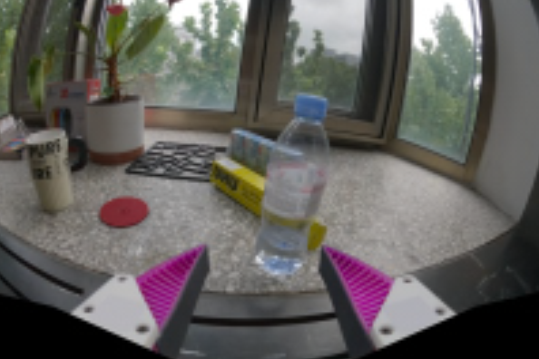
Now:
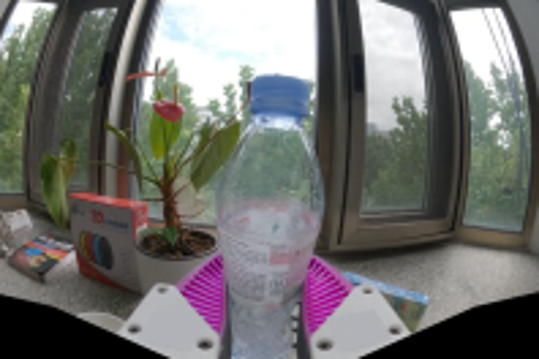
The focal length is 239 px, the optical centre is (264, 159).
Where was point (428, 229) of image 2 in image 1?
[351, 129]
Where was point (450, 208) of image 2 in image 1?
[378, 115]
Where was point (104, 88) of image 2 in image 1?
[79, 7]
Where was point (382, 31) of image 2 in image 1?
out of view
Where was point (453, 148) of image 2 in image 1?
[384, 60]
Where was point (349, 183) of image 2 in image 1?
[266, 70]
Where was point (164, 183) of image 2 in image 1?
[110, 59]
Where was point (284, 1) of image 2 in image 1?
out of view
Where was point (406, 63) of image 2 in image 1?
out of view
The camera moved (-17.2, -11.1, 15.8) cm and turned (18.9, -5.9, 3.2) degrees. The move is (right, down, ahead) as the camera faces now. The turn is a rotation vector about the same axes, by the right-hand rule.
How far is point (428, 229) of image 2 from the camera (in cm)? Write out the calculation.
Same point in image 1: (351, 129)
Lens distortion: too large to triangulate
Depth ≈ 69.9 cm
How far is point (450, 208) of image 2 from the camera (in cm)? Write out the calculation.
Same point in image 1: (378, 115)
Lens distortion: too large to triangulate
Depth ≈ 70.2 cm
